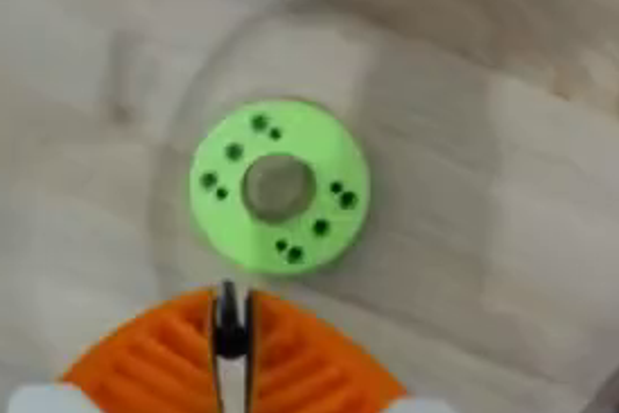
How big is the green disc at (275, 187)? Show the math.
Physical size ≈ 8.8 cm
Edges: (190, 187), (369, 187)
Apparent size = 369 − 190 = 179 px
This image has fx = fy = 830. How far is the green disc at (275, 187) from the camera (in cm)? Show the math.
Distance = focal length × physical size / apparent size = 830 × 8.8 / 179 = 40.8 cm
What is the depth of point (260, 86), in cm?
41.5
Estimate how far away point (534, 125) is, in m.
0.411
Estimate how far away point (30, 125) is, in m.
0.428
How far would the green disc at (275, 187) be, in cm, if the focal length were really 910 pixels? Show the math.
Distance = focal length × physical size / apparent size = 910 × 8.8 / 179 = 44.7 cm
